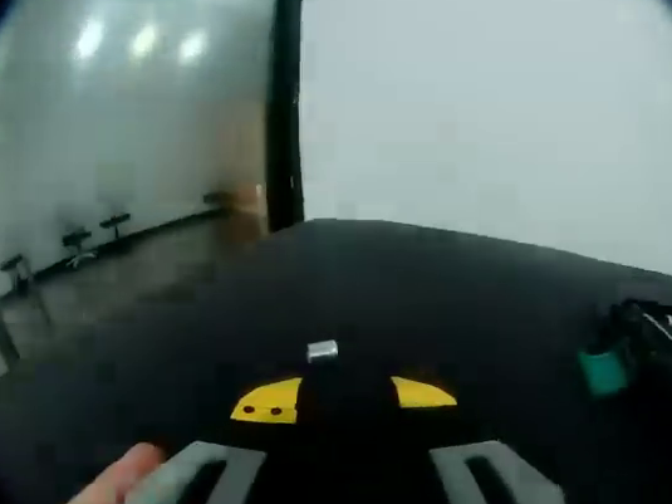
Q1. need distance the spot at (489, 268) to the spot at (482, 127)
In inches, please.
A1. Estimated: 9.9 inches.

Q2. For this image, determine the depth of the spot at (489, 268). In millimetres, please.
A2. About 278 millimetres from the camera.

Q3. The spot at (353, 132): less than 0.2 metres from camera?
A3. no

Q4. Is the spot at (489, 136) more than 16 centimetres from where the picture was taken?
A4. yes

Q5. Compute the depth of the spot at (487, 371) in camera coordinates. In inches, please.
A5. Roughly 4.9 inches.

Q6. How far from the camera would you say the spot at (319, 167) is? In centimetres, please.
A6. Maybe 52.9 centimetres.

